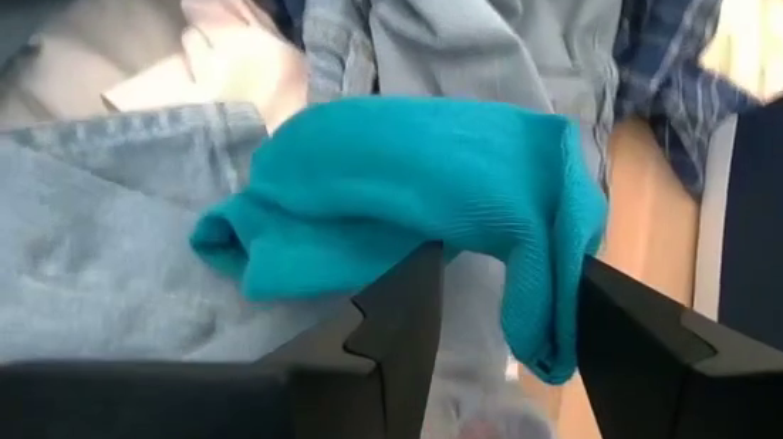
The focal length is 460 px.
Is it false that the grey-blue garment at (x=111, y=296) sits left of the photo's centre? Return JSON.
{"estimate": "no"}
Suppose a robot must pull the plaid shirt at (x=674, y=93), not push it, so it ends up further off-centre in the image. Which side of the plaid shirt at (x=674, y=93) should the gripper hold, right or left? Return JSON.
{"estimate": "right"}
